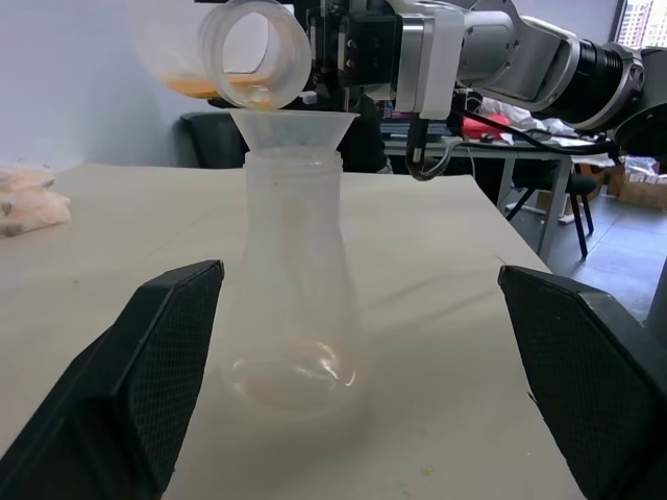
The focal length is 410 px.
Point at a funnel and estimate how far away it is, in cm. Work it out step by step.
Position in the image: (265, 129)
Edges: (238, 129), (343, 132)
Size in the image = sqrt((343 - 238)**2 + (132 - 129)**2) = 105 px
True size ~ 4.7 cm
Depth = focal length * true size / size in the image = 410 * 4.7 / 105 = 18.4 cm
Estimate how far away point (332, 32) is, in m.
0.200
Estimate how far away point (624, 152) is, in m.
0.308
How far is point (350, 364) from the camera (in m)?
0.253
